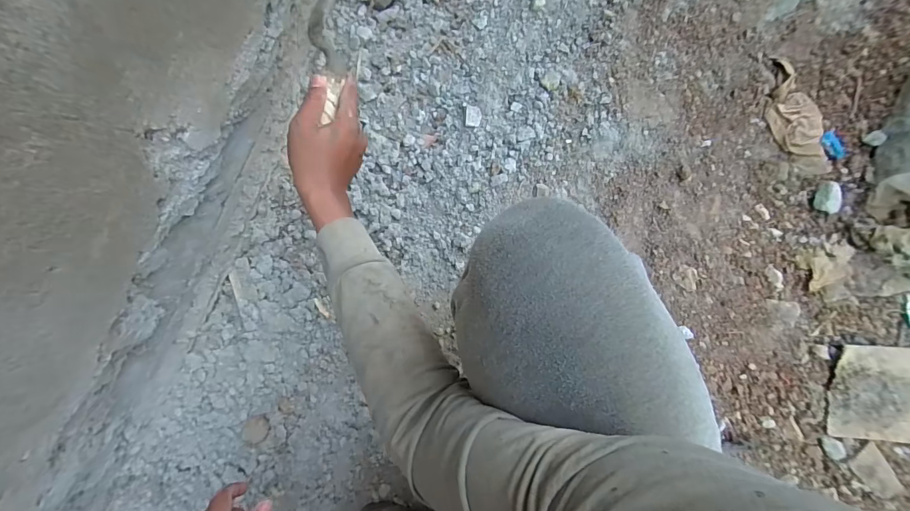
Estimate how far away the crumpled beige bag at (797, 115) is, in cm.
64.1
